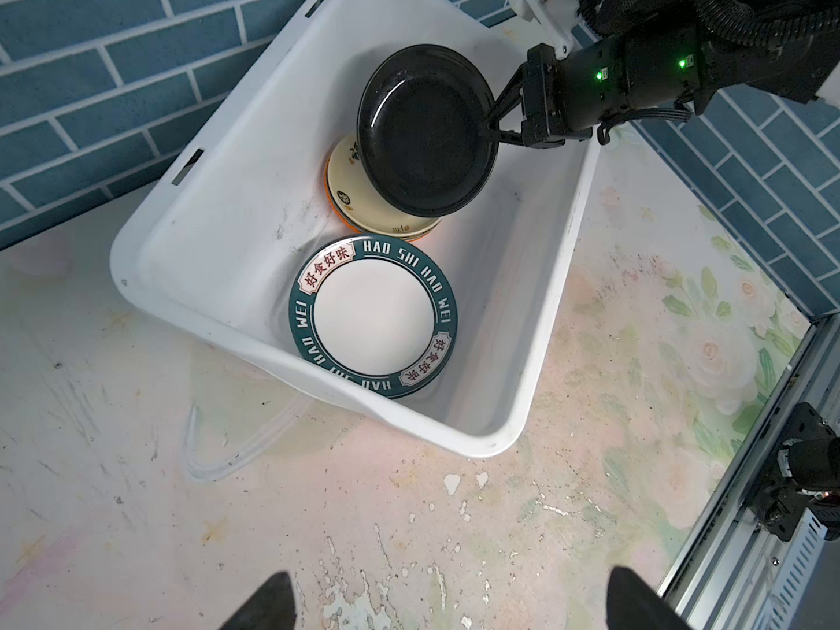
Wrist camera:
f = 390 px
Question: Is the white plastic bin at 246,181 or the cream-yellow plate at 352,187 the nearer one?
Answer: Of the white plastic bin at 246,181 and the cream-yellow plate at 352,187, the camera is closer to the white plastic bin.

Question: width of the black plate at 419,139 in centimetres?
Answer: The black plate at 419,139 is approximately 13.4 centimetres in width.

Question: What's the camera depth reading for the black plate at 419,139 in centimetres?
Answer: The black plate at 419,139 has a depth from the camera of 41.0 centimetres.

Question: What's the camera depth reading for the flowered countertop at 89,463 in centimetres?
Answer: The photo places the flowered countertop at 89,463 at a depth of 34.7 centimetres.

